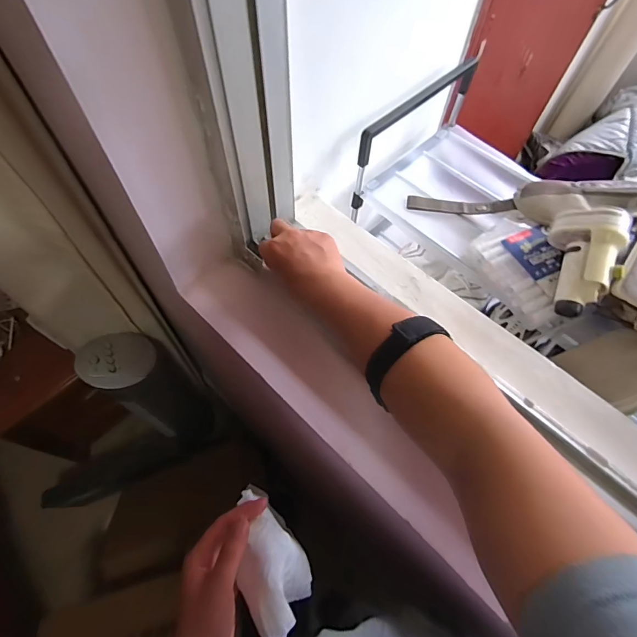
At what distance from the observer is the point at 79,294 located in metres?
0.697

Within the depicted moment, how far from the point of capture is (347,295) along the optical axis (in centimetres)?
37.9

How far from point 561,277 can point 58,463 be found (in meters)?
1.513

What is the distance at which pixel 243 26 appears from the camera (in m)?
0.315

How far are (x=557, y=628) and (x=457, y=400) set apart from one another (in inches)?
4.82

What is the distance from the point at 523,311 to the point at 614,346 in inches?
4.39

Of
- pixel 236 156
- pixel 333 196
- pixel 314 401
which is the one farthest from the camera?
pixel 333 196

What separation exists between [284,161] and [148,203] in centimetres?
16.8

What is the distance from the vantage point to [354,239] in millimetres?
607

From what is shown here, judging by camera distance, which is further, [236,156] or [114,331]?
[114,331]

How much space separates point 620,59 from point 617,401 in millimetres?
1451

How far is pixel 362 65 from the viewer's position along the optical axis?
58.0cm

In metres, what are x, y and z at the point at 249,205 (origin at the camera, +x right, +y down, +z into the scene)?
(-0.086, -0.142, 0.477)

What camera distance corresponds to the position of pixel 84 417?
126.6cm

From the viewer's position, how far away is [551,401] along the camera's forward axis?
0.515 m

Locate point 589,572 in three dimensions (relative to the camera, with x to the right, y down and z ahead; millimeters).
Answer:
(135, 125, 214)

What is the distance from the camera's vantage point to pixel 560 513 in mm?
244

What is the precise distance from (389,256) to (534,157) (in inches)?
46.82

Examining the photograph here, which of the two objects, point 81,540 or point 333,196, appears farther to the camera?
point 81,540

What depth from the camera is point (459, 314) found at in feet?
1.784

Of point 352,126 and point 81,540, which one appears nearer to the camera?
point 352,126

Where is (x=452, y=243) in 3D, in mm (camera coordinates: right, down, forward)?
(220, -127, 658)

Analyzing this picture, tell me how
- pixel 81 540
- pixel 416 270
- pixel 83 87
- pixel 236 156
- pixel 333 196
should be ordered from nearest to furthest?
pixel 83 87
pixel 236 156
pixel 416 270
pixel 333 196
pixel 81 540
